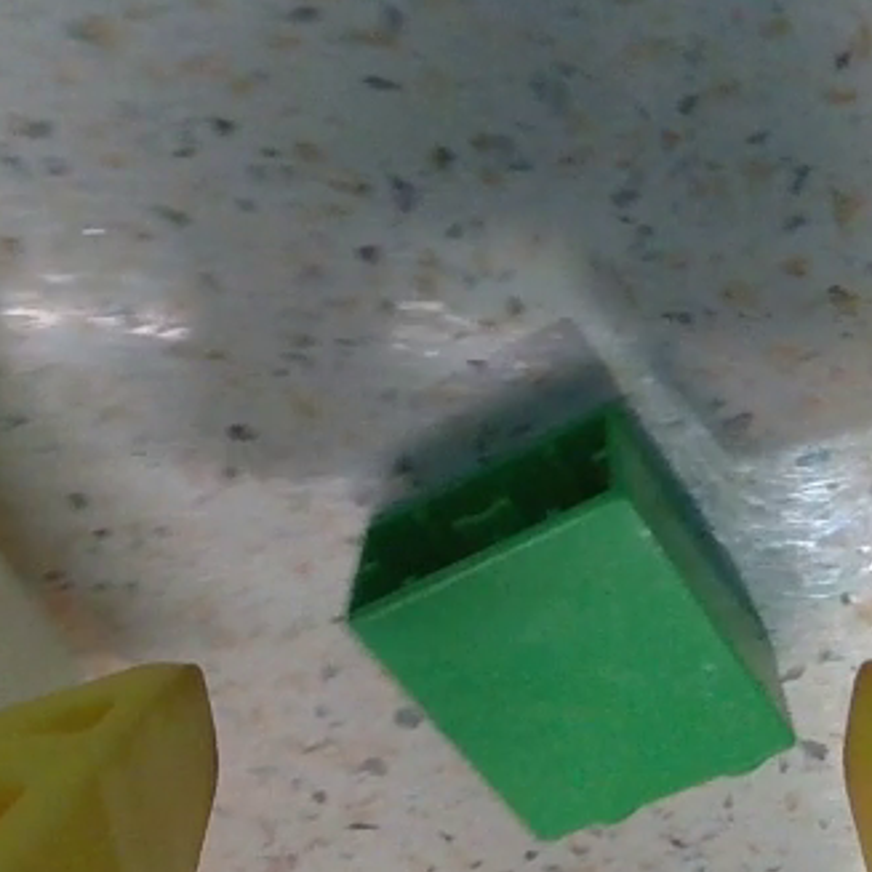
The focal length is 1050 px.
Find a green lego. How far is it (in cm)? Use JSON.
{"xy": [553, 604], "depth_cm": 10.0}
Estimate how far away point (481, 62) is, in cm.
9.2
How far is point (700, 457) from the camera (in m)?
0.110
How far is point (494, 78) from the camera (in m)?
0.092
